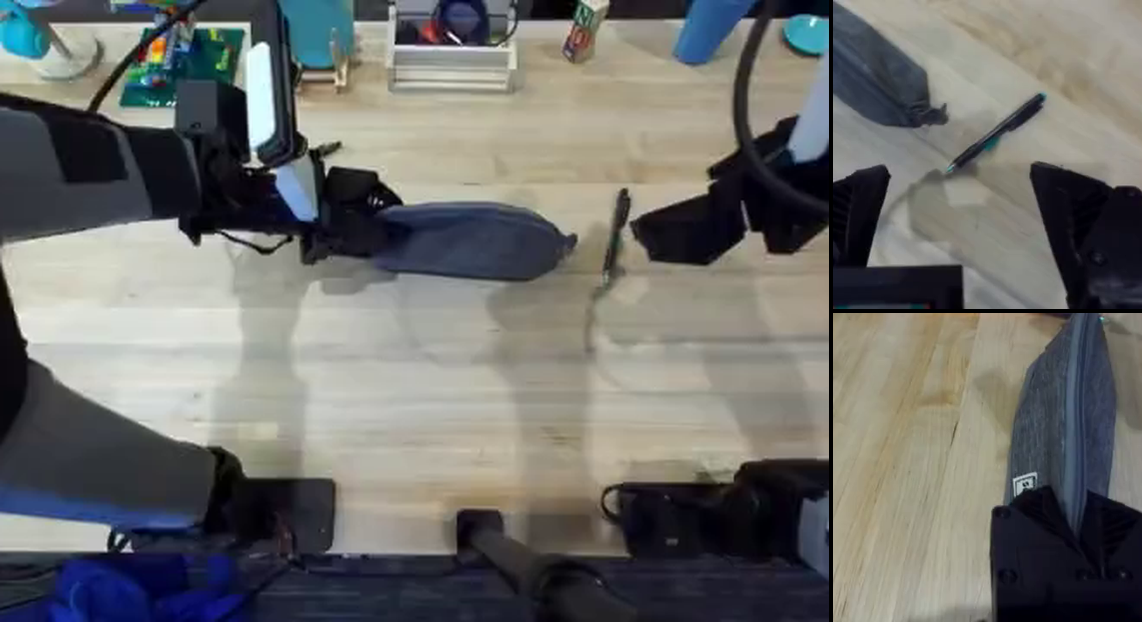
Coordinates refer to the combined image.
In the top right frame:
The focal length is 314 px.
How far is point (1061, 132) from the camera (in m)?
0.36
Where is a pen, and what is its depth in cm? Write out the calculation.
Location: (996, 135)
Edge pixels: (948, 173), (1046, 96)
Size in pixels = √((1046 - 948)² + (173 - 96)²) = 125 px
Actual size ≈ 14.0 cm
Depth = focal length × actual size / size in pixels = 314 × 14.0 / 125 = 35.2 cm
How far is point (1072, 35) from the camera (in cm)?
36.4
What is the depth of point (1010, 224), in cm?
35.6
